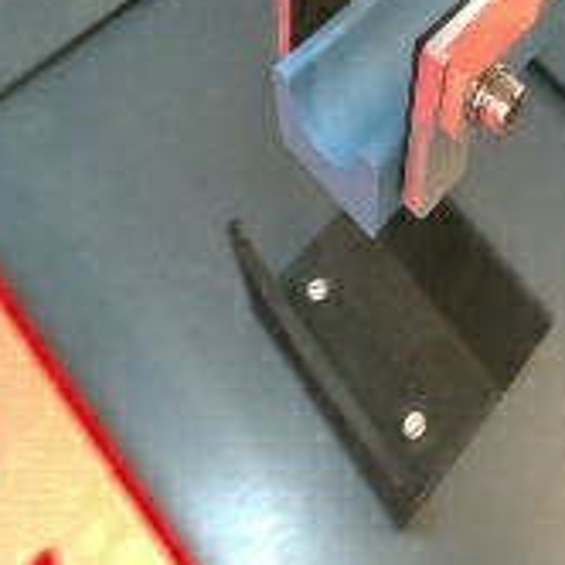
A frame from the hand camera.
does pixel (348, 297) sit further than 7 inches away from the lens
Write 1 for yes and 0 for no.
1

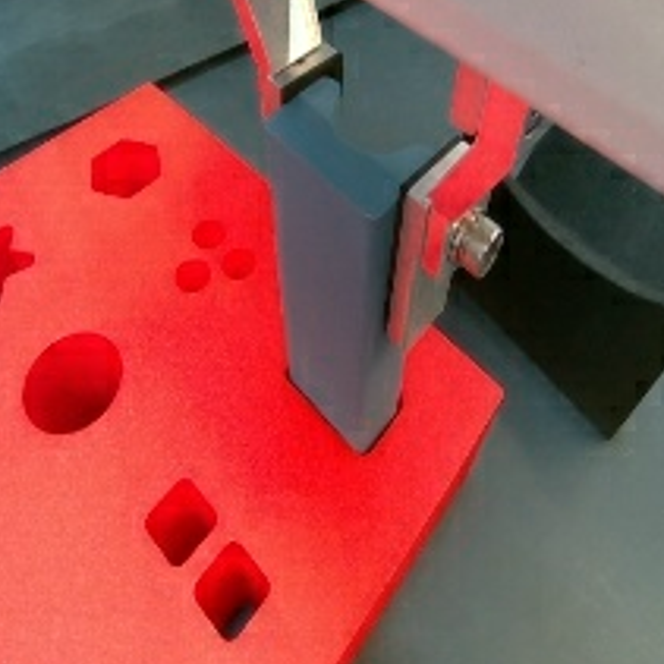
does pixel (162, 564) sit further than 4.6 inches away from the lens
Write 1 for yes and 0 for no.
1

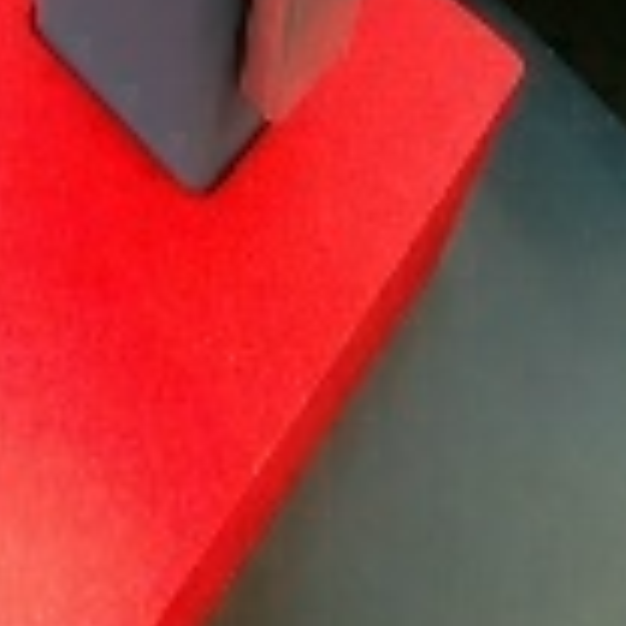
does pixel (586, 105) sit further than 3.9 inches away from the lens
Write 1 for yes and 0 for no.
1

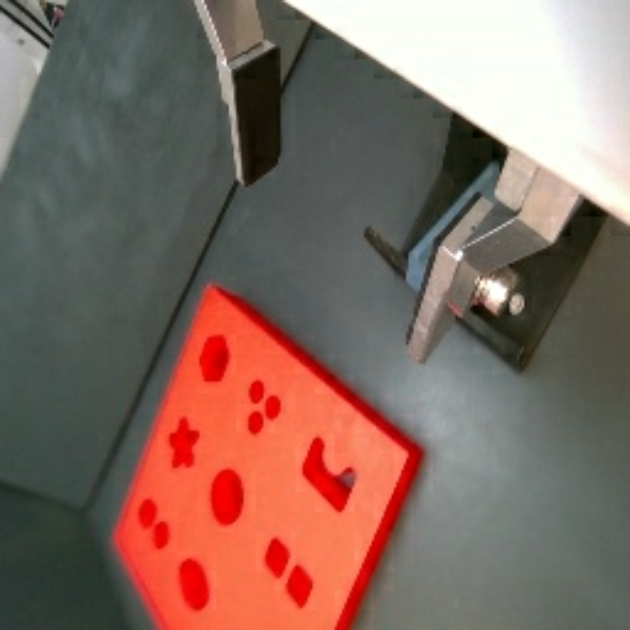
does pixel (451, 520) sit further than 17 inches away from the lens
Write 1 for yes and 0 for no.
0

